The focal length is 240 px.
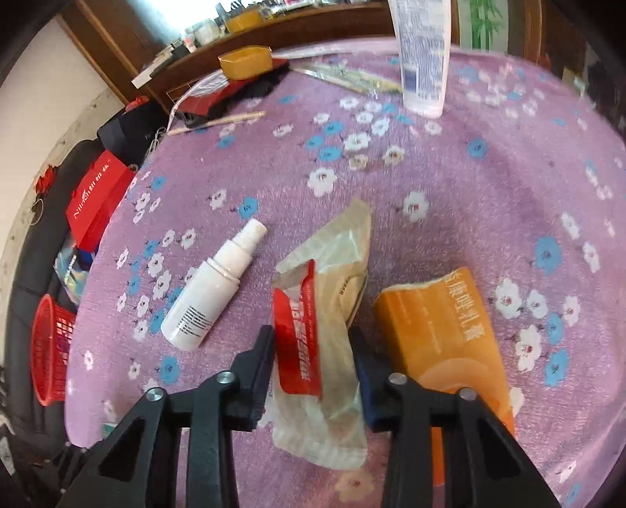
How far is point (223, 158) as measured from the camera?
0.762 ft

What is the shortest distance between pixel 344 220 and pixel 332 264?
2.9 centimetres

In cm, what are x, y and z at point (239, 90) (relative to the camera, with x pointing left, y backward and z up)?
(10.0, -26.4, 25.8)

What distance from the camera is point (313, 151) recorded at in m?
0.196

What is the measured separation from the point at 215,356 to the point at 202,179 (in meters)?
0.183

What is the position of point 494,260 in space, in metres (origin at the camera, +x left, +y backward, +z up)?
(-0.119, -0.120, 0.006)

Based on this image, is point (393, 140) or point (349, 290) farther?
point (393, 140)

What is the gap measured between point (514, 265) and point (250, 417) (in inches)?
6.66

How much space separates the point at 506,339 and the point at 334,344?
4.18 inches

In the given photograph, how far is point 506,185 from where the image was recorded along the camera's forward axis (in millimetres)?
133

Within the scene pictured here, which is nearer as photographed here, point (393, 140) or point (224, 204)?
point (393, 140)

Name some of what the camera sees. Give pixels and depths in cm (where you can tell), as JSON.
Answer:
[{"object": "white tube", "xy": [424, 58]}, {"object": "red label", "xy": [299, 345], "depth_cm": 10.6}, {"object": "orange box", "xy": [442, 324], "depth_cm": 9.6}, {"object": "white spray bottle", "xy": [213, 289], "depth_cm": 14.0}]

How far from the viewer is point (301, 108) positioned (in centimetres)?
23.5

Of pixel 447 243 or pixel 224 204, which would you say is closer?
pixel 447 243

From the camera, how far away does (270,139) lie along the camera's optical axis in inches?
8.74

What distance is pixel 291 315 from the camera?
0.369ft

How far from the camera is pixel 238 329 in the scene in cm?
15.0

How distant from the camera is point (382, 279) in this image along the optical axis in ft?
0.451
